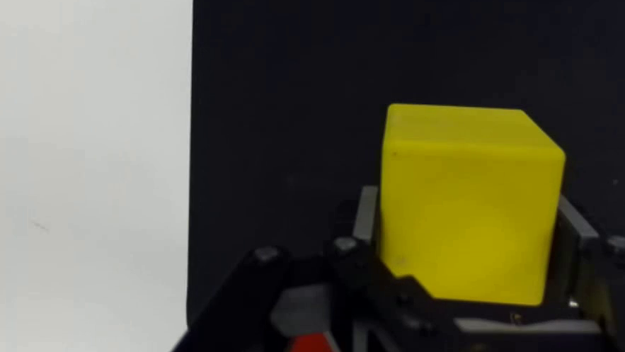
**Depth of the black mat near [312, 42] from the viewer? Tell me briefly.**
Depth: 39.4 centimetres.

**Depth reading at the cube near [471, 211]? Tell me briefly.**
Depth: 14.2 centimetres.

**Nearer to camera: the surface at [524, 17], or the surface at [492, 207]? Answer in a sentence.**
It looks like the surface at [492, 207] is nearer.

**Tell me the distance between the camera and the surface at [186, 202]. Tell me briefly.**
Maybe 46.1 centimetres.

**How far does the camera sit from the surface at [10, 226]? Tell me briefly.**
Looks like 52.7 centimetres.

